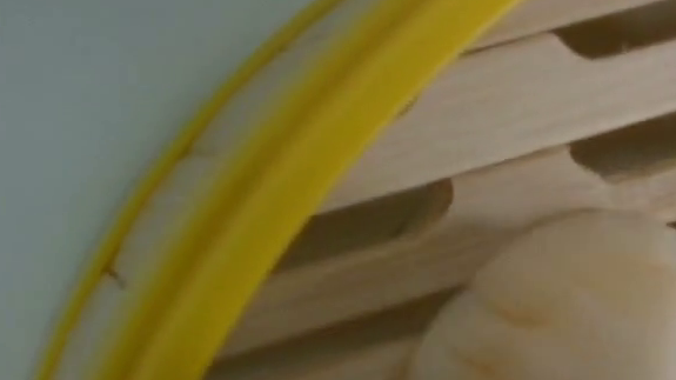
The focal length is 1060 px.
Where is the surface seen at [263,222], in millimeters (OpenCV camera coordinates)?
(-6, 3, 92)

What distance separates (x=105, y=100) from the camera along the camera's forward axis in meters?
0.152

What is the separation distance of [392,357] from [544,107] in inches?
1.47

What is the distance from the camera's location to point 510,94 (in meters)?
0.139

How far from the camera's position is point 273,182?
0.301ft

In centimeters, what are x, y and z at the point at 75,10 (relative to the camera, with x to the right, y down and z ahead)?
(-3.7, -2.5, 15.0)

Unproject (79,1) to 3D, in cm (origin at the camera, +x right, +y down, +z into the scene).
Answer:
(-3.7, -2.7, 15.1)

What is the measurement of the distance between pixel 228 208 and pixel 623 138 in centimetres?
7.3

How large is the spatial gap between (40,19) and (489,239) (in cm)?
6.9

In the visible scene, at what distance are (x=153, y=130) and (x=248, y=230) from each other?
0.067m

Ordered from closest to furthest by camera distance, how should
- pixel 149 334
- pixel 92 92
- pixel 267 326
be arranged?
1. pixel 149 334
2. pixel 267 326
3. pixel 92 92

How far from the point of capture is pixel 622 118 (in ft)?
0.472

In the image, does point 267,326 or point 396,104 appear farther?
point 267,326

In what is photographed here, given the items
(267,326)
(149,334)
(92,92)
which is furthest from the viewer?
(92,92)

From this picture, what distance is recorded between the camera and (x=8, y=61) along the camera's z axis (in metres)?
0.147

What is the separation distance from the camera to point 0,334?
0.147 m

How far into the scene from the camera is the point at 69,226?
0.150 meters

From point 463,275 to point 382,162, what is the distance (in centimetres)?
1.8

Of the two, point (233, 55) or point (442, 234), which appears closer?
point (442, 234)

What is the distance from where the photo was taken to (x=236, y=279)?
0.300 ft

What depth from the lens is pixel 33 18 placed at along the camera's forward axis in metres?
0.148

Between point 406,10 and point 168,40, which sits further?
point 168,40
